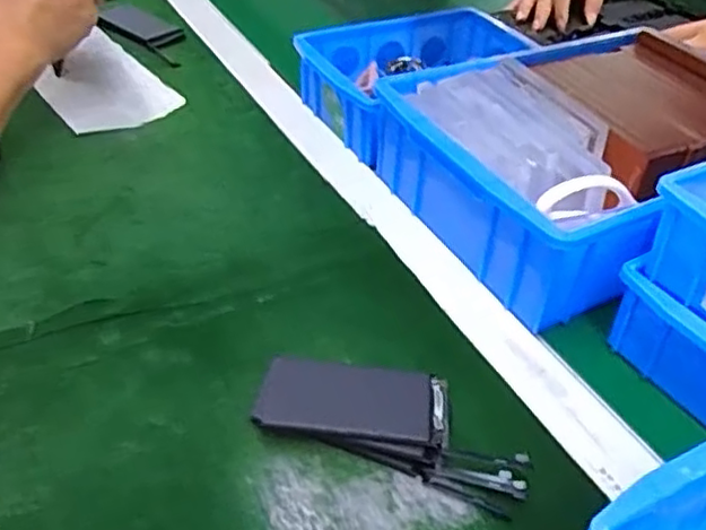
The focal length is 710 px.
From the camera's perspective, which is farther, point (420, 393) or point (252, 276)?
point (252, 276)

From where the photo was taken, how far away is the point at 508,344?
0.425 meters

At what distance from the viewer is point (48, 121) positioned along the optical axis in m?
0.591

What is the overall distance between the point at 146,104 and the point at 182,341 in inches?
11.44

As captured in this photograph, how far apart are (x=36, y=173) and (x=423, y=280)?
0.299 m

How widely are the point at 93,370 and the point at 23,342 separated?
0.048 m

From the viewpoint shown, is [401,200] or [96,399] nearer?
[96,399]

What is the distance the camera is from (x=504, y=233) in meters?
0.434

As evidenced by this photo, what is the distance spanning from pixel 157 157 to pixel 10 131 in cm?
11.9

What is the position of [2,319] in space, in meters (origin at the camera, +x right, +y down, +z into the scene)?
(-0.203, 0.031, 0.421)

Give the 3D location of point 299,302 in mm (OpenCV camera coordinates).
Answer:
(-32, 22, 443)

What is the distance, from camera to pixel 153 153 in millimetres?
572

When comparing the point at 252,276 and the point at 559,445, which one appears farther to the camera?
the point at 252,276

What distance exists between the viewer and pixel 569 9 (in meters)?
0.791

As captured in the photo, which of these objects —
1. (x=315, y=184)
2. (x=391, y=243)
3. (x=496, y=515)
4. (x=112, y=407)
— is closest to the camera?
(x=496, y=515)

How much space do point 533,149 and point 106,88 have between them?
1.308ft

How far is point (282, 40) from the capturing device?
3.881 feet

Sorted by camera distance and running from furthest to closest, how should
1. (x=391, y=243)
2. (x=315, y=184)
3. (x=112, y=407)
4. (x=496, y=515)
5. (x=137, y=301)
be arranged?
(x=315, y=184)
(x=391, y=243)
(x=137, y=301)
(x=112, y=407)
(x=496, y=515)

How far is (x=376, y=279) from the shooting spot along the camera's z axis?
466mm

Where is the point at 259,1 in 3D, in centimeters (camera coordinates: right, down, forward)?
(-14.3, -40.3, 107.0)

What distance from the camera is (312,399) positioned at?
0.368 m

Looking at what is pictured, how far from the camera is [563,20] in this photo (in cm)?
78.5

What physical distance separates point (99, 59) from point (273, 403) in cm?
46.6
